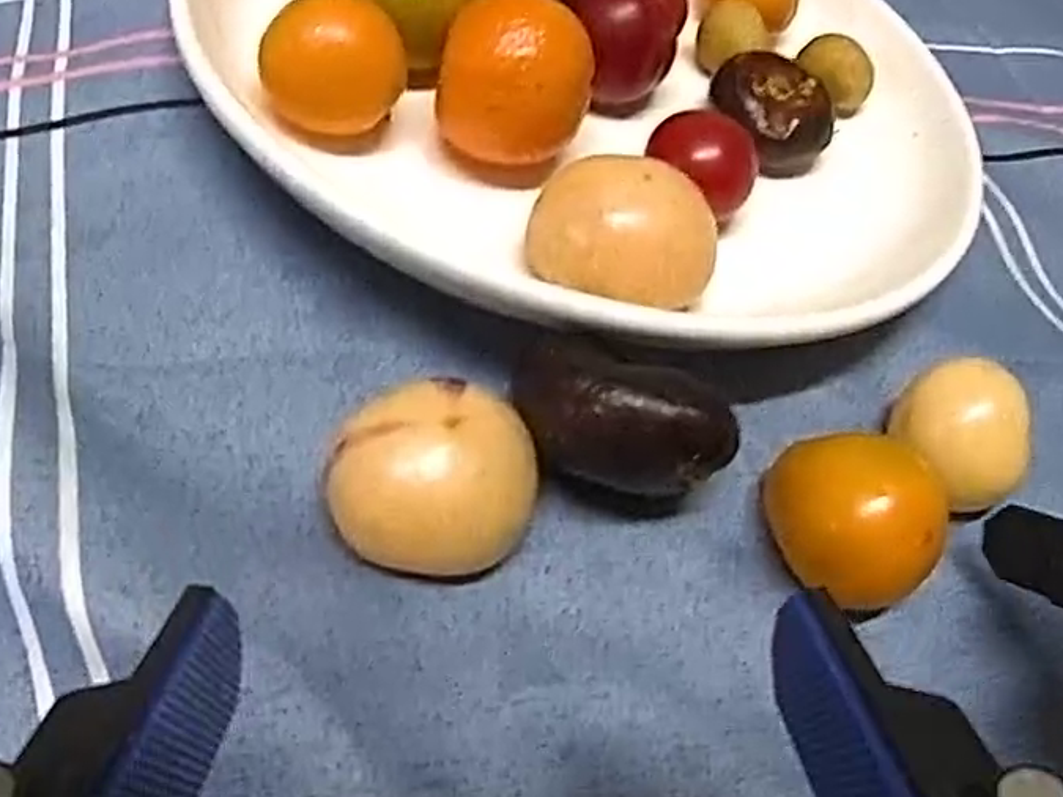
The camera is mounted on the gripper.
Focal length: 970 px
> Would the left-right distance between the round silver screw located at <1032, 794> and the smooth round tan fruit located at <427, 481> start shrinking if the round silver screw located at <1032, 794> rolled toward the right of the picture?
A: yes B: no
B: no
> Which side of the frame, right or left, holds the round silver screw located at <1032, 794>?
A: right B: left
A: right
